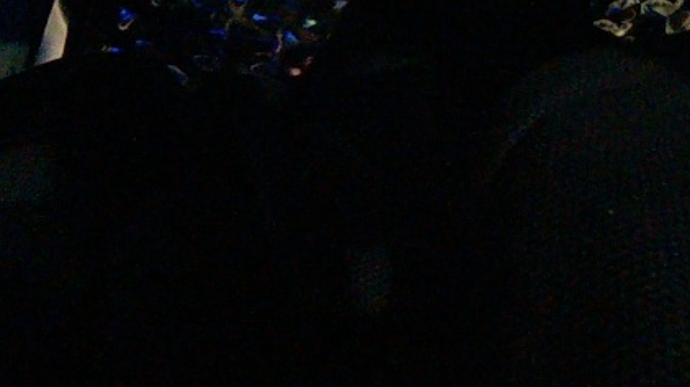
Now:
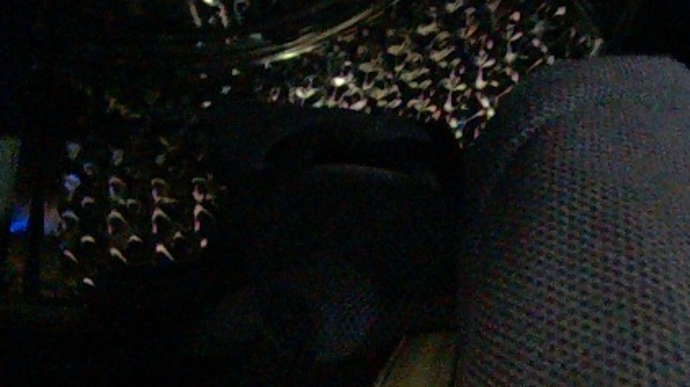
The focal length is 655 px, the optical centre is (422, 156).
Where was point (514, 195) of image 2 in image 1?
on the gripper
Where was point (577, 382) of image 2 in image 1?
on the gripper
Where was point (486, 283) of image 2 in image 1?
on the gripper
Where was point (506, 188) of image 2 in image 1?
on the gripper
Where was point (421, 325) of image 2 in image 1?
on the gripper
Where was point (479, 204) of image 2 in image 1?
on the gripper
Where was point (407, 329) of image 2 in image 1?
on the gripper
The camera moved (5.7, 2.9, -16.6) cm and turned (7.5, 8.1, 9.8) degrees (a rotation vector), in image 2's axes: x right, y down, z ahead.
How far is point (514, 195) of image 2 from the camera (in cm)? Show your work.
Match in image 1: it moves with the camera, so can't triangulate
Depth by eye ≈ 7.0 cm
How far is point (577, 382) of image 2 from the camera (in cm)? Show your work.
Match in image 1: it moves with the camera, so can't triangulate
Depth by eye ≈ 5.6 cm
